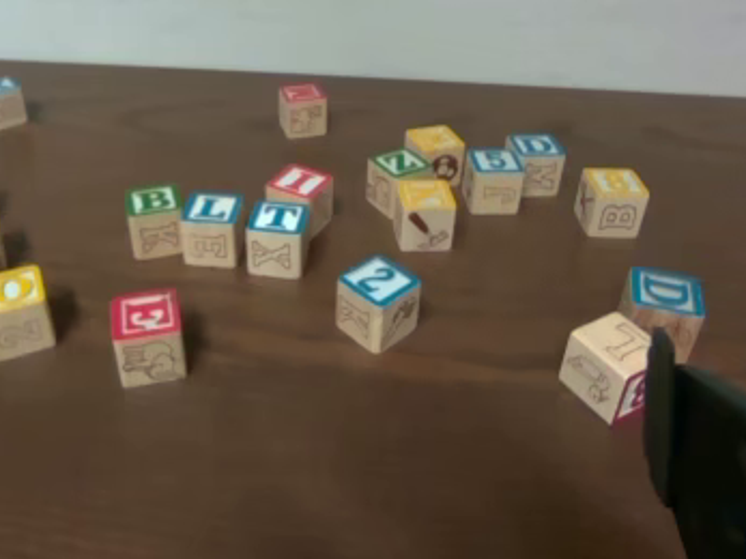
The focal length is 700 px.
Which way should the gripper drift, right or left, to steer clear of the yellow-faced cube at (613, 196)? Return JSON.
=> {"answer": "left"}
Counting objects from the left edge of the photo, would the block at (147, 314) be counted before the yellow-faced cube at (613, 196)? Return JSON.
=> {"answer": "yes"}
